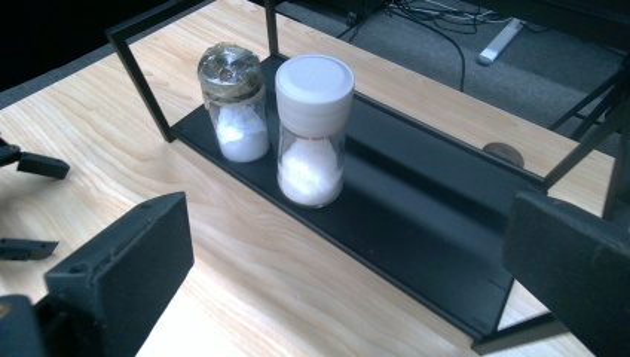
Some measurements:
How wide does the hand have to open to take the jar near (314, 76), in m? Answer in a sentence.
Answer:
It's about 0.051 metres across.
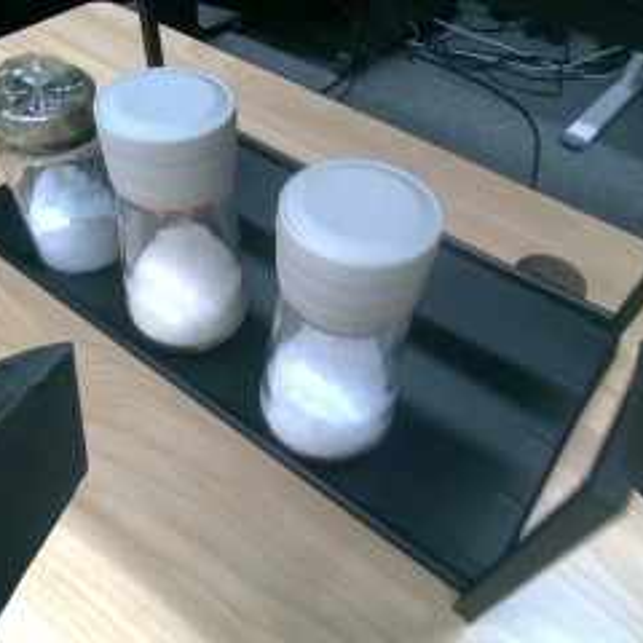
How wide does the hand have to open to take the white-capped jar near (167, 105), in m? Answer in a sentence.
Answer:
It's about 0.049 metres across.
